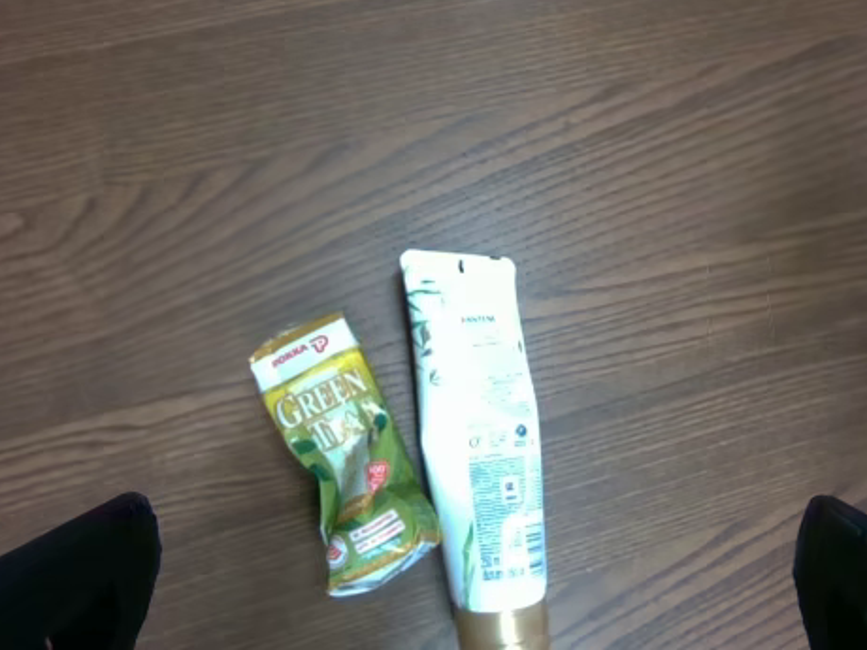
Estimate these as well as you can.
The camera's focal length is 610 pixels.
Q1. To tow the green packet at pixel (342, 466) farther from the white tube, which way should the robot drag it, left or right?
A1. left

Q2. With the camera looking straight north, which compass direction, east or west, leads from the white tube toward the green packet at pixel (342, 466)?
A2. west

